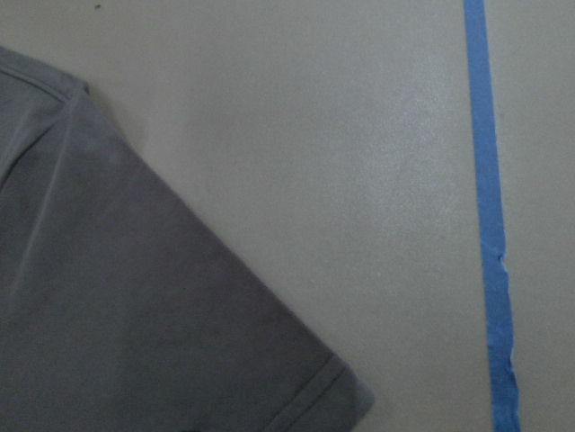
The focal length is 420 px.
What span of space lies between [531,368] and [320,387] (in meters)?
0.082

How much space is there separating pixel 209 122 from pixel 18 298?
4.88 inches

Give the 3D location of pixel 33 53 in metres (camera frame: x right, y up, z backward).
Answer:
(-0.152, 0.096, -0.247)

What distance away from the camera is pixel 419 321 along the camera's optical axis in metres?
0.171

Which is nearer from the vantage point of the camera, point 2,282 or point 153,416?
point 153,416

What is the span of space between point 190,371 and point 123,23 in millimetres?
200

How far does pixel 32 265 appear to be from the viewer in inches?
7.84

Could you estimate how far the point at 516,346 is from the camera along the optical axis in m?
0.163

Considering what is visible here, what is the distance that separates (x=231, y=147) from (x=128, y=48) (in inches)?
3.68

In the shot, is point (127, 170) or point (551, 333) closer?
point (551, 333)

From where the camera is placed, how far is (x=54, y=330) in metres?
0.188

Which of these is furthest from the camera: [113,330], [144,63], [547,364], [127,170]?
[144,63]

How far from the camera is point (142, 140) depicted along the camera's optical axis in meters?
0.217

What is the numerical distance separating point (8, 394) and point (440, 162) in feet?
0.717

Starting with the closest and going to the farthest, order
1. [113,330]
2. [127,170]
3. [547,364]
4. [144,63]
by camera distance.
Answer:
[547,364]
[113,330]
[127,170]
[144,63]

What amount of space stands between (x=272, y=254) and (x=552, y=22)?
0.183m

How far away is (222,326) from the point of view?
0.180 meters

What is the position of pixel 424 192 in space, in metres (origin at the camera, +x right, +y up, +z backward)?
(0.062, 0.010, -0.189)

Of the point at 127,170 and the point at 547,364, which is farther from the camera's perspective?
the point at 127,170

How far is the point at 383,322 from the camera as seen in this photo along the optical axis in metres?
0.172

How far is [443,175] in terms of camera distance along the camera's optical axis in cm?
19.0

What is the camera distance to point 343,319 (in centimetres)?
17.5

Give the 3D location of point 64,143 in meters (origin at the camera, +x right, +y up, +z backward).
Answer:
(-0.119, 0.038, -0.220)
